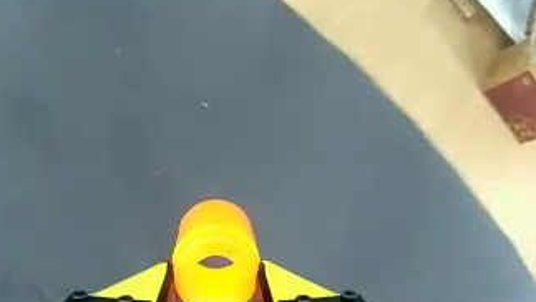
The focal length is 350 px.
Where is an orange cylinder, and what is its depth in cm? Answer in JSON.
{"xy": [208, 276], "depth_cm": 12.4}
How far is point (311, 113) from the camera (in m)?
0.290
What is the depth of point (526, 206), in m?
1.062
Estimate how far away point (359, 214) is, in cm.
27.7
